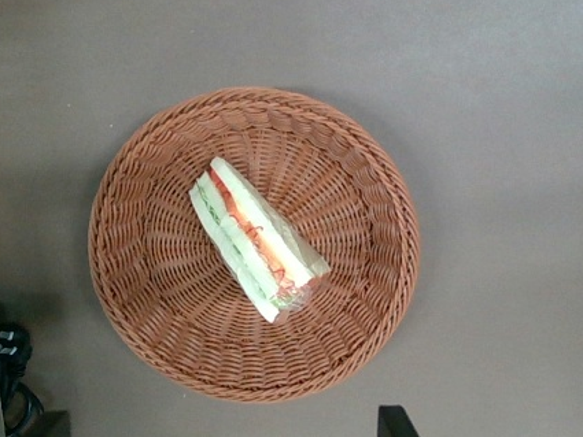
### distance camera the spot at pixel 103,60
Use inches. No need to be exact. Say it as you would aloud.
nineteen inches

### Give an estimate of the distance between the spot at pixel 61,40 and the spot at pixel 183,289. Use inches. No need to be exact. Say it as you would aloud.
ten inches

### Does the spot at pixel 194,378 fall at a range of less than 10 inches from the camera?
no

